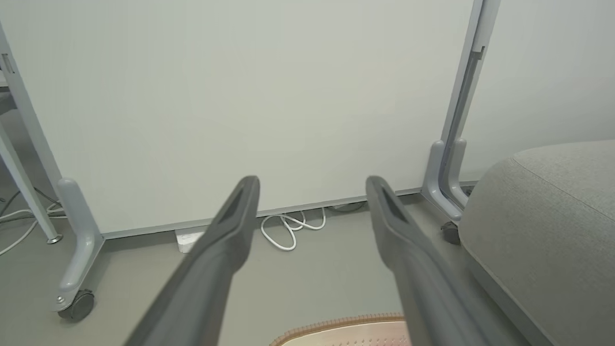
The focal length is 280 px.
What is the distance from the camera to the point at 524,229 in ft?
1.525

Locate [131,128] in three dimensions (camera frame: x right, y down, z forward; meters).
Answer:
(-0.379, -0.097, 0.616)

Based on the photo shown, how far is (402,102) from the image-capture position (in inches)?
28.44

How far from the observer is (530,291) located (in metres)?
0.458

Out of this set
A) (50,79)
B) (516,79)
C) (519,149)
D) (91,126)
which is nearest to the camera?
(50,79)

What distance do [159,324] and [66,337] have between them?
76.2 cm

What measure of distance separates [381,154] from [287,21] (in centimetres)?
42.4

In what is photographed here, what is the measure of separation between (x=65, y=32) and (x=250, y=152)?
16.33 inches

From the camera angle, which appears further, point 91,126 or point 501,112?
point 501,112

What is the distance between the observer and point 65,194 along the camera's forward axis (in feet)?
2.118

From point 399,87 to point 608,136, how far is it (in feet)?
3.153

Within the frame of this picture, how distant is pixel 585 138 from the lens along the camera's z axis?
945 mm

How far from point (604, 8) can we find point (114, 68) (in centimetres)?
126.3

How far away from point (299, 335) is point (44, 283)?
26.96 inches

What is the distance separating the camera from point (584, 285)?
371mm

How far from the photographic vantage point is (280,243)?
80.2 cm

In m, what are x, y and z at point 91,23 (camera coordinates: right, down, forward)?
(-0.394, -0.274, 0.508)

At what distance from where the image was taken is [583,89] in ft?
2.738

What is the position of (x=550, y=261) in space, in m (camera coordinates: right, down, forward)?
(0.385, 0.142, 0.421)

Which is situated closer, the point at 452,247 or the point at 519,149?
the point at 452,247

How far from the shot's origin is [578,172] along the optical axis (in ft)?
1.434

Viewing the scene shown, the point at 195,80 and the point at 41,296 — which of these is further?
the point at 41,296

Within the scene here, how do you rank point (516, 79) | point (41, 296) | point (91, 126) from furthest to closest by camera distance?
point (516, 79) > point (41, 296) > point (91, 126)
